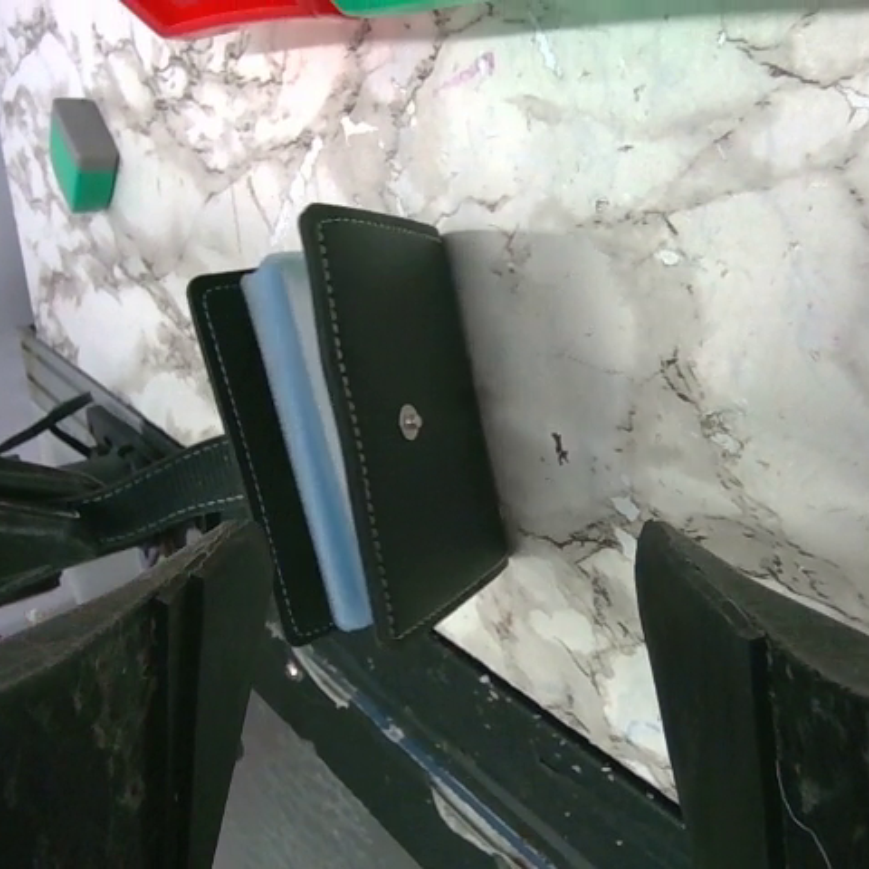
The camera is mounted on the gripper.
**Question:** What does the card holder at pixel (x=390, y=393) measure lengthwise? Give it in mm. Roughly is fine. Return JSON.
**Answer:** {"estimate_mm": 101}

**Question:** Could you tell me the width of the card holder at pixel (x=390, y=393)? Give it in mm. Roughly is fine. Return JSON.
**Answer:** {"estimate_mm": 71}

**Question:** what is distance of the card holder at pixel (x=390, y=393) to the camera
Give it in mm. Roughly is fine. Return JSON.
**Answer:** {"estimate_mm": 193}

